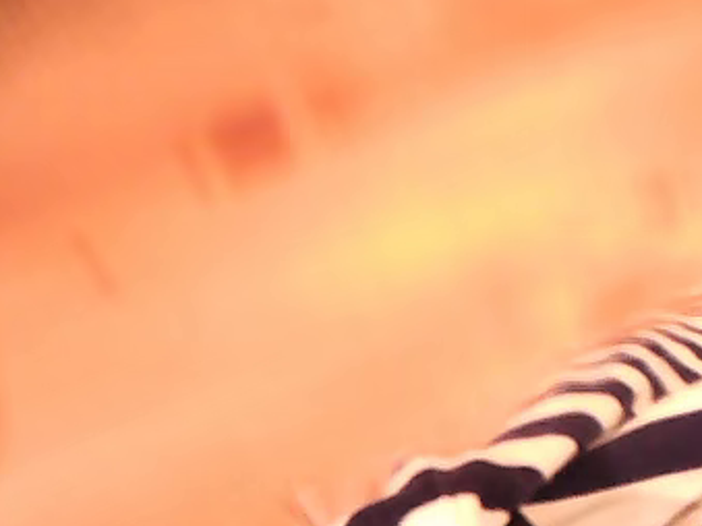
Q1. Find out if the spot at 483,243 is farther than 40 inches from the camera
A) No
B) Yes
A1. A

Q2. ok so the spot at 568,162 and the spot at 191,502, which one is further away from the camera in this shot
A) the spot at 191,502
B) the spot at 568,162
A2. B

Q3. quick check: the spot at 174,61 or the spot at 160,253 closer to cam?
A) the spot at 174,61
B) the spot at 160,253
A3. B

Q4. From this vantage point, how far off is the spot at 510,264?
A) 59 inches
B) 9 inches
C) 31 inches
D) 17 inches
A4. D

